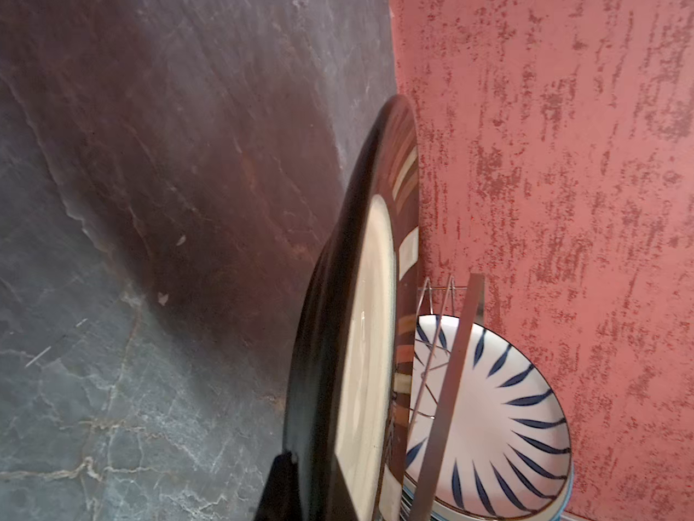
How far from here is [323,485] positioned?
0.071 meters

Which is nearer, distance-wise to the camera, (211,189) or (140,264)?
(140,264)

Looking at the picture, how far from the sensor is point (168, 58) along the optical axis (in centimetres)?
16.5

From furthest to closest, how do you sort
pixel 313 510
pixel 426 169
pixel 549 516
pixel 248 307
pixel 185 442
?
pixel 426 169, pixel 549 516, pixel 248 307, pixel 185 442, pixel 313 510

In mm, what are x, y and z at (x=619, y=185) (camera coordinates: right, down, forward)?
(309, -80, 465)

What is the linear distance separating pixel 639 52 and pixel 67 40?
0.482m

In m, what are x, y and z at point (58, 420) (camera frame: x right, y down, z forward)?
(-0.115, 0.059, 0.133)

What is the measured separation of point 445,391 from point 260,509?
0.286 meters

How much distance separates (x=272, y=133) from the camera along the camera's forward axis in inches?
9.56

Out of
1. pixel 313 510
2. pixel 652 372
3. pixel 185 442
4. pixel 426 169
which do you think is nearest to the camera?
pixel 313 510

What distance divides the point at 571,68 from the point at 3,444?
1.740 feet

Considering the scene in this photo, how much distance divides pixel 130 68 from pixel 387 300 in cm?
17.2

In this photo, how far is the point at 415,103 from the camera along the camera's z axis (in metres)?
0.501

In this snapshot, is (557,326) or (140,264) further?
(557,326)

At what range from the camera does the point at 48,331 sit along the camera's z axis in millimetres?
127

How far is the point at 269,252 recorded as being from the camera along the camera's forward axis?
25.0 centimetres

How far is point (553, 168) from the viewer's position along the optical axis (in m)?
0.482

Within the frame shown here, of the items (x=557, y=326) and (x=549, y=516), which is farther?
(x=557, y=326)

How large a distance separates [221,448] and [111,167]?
0.167 m

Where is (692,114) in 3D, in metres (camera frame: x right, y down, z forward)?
(0.336, -0.134, 0.407)

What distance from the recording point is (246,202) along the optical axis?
0.223 meters

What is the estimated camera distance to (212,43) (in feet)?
0.620

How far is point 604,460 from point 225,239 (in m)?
0.825
